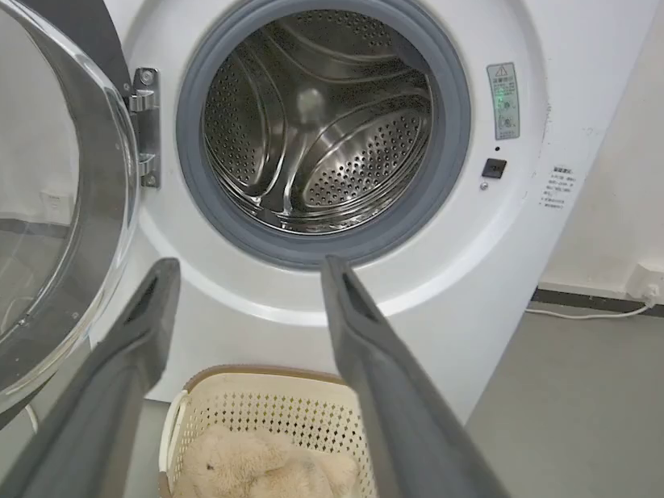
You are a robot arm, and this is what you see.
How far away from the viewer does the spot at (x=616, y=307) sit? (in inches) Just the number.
48.4
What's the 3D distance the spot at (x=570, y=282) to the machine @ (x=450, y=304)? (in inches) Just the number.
31.8
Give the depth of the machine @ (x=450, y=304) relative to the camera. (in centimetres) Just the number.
54.8
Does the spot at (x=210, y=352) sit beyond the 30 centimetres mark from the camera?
Yes
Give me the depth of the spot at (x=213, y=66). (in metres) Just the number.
0.418
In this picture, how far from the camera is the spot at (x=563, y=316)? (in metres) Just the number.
1.164
